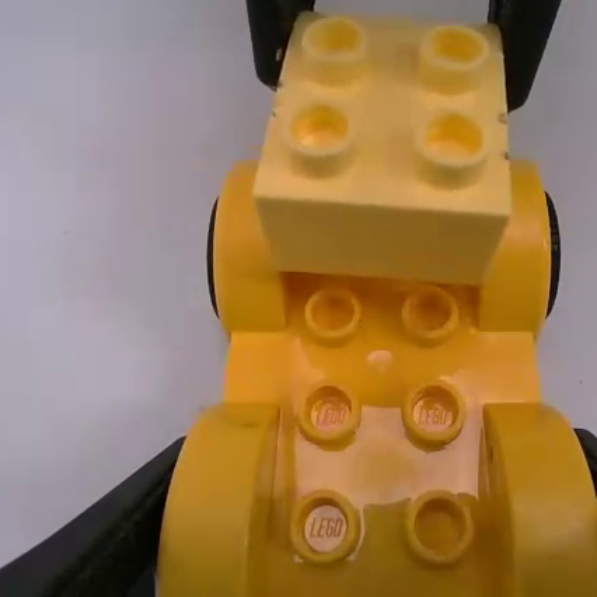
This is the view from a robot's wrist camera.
The Euclidean distance from the gripper fingertips to the pale yellow two-by-two-stud block at [381, 212] is 5 cm.
